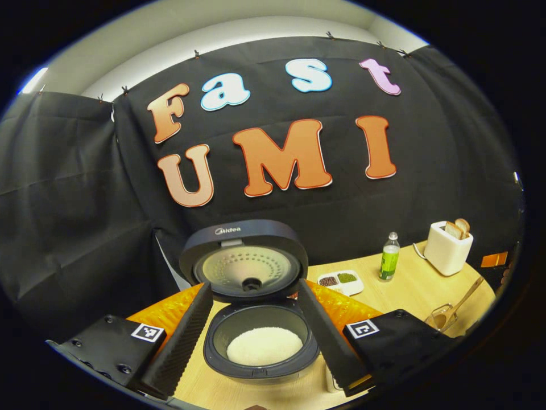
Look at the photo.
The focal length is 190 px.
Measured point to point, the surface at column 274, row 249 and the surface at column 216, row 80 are 36 inches apart.
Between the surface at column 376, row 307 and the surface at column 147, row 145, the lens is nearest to the surface at column 376, row 307.
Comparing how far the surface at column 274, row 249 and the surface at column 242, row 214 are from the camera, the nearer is the surface at column 274, row 249.
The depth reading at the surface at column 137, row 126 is 31 inches.
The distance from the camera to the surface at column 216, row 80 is 26 inches.
